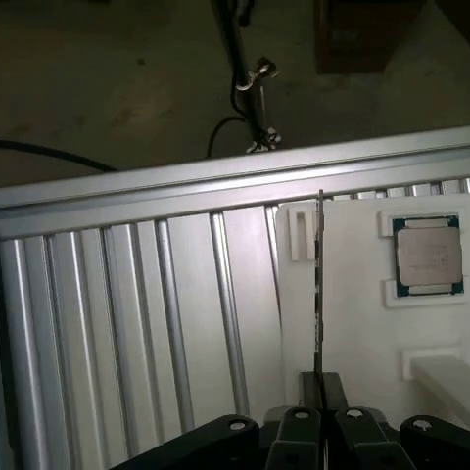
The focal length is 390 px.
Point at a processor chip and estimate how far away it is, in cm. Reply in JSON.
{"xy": [427, 244], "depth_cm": 25.4}
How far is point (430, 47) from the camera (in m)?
1.18
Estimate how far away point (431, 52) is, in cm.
117.6
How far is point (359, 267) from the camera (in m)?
0.27
